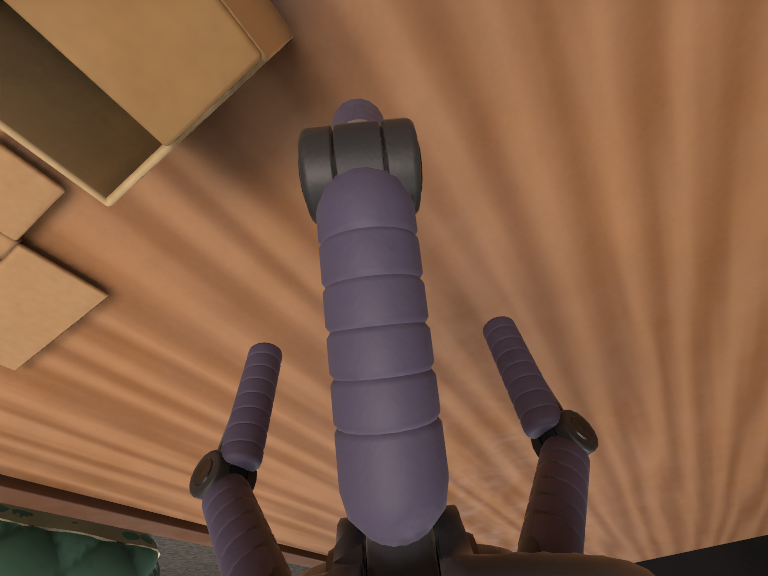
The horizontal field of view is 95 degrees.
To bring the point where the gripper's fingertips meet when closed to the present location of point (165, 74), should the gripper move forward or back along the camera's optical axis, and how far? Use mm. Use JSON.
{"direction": "back", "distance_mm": 47}

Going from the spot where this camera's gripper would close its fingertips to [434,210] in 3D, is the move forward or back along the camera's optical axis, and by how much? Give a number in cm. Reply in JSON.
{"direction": "forward", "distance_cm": 5.5}

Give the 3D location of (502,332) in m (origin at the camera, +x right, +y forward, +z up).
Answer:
(0.047, 0.140, -0.018)

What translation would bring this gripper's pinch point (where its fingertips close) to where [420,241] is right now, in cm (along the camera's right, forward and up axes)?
(2.4, 6.7, 2.6)

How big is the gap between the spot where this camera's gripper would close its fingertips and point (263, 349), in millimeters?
54

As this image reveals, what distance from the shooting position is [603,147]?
172 millimetres

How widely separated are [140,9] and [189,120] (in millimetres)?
23

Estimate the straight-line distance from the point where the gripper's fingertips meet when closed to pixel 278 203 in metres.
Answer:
0.080

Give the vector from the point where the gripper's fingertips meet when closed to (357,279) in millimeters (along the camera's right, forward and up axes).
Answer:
(0, -91, 0)

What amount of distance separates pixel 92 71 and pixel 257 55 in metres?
0.040

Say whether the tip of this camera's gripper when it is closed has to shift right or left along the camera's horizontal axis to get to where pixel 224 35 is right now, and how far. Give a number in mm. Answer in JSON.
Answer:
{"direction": "left", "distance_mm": 35}

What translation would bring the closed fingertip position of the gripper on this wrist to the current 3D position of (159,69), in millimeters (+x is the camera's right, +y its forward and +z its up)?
(-52, -47, 53)

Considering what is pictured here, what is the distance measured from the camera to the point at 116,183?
0.115 metres

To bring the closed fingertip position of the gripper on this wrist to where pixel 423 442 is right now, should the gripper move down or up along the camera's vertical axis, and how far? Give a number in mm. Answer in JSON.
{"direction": "down", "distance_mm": 18}

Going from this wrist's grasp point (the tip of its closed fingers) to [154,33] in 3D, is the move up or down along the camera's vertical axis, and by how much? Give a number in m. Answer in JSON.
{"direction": "up", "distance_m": 0.058}

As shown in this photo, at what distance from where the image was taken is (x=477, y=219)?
19.3cm

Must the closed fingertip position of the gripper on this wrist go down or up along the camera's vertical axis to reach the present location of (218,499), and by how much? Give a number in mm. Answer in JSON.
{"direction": "down", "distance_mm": 61}

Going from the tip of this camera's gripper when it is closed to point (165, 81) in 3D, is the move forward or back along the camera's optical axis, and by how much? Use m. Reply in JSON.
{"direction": "back", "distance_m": 0.046}

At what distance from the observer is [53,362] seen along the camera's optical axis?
24.0 centimetres

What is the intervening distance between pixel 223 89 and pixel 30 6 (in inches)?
1.57
